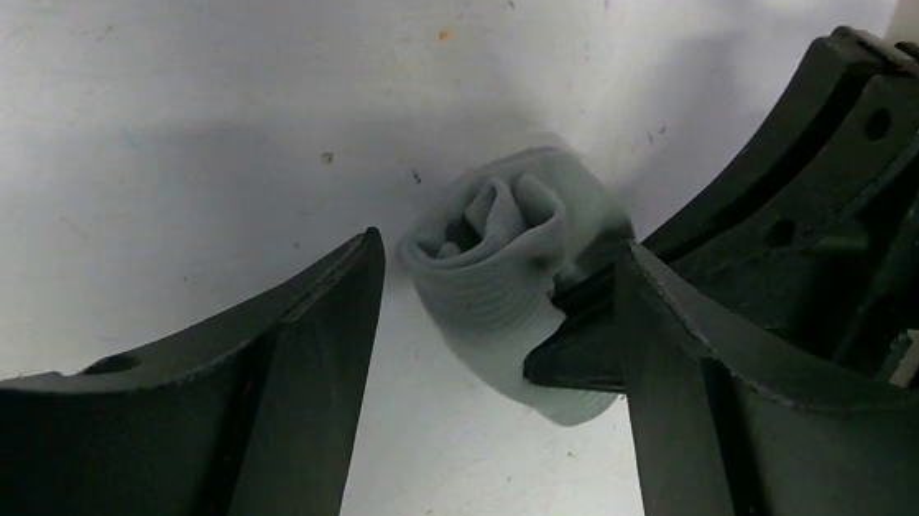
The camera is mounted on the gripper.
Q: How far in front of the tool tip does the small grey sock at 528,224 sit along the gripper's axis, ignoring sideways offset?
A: 24 millimeters.
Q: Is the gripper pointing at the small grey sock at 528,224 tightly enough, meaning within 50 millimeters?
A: Yes.
